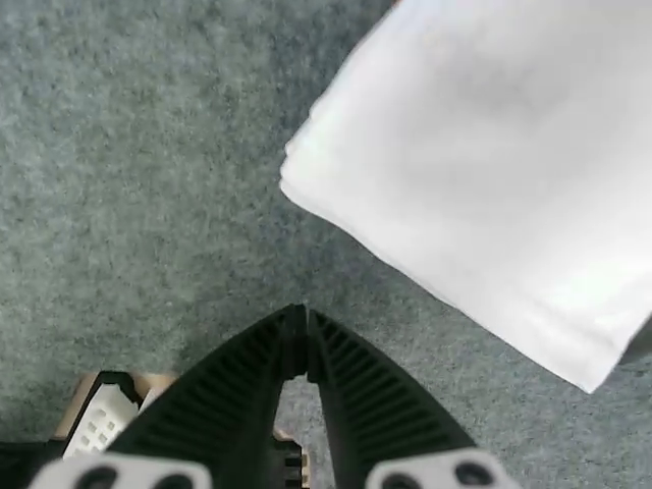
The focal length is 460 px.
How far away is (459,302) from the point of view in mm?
172

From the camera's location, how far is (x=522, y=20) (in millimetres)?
139

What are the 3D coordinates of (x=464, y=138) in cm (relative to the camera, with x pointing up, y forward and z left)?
(3.6, 15.5, -4.3)

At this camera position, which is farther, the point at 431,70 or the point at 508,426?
the point at 508,426

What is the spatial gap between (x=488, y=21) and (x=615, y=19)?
3.8 centimetres

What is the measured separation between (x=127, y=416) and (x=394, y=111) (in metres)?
0.219

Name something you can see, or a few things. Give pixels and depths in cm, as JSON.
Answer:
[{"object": "folded white shirt", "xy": [488, 173], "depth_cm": 15.8}]

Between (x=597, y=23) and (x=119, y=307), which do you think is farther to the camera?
(x=119, y=307)

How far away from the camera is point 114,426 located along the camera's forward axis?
249 mm

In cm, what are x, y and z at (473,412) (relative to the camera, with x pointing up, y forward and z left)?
(-9.8, 27.2, -8.1)

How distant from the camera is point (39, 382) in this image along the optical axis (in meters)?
0.259

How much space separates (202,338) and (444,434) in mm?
188

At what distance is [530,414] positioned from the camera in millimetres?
274

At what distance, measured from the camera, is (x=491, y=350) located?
25.7 cm

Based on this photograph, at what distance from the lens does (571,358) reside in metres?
0.172

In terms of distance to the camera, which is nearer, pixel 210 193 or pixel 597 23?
pixel 597 23

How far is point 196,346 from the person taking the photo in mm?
250

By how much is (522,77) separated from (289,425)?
221 millimetres
